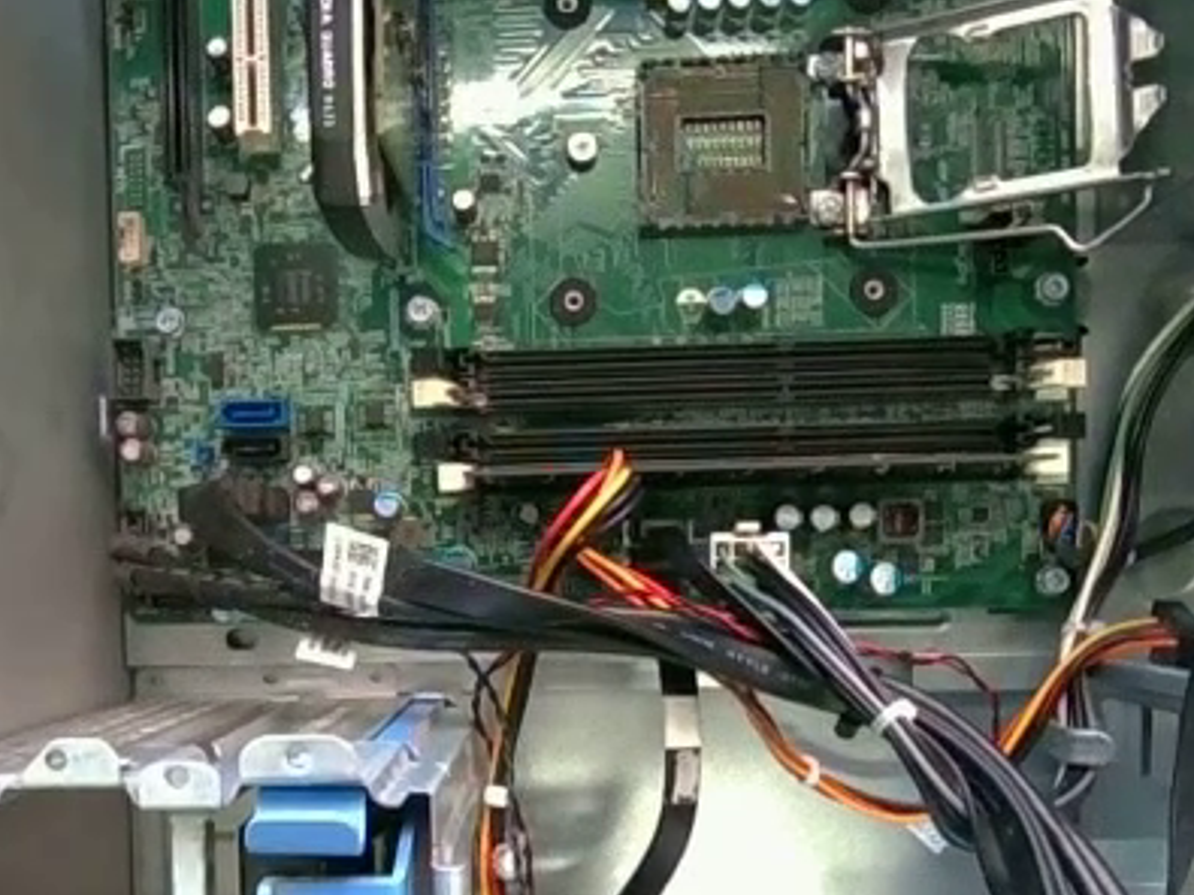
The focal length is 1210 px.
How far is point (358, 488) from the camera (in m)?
0.31
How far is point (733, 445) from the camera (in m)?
0.29
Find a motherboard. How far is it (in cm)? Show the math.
Position in the image: (699, 198)
Edges: (116, 253), (1074, 253)
Size in pixels = 1074 - 116 = 958 px
Actual size ~ 24.1 cm
Distance = focal length * actual size / size in pixels = 1210 * 24.1 / 958 = 30.4 cm
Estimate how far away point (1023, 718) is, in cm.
28.0
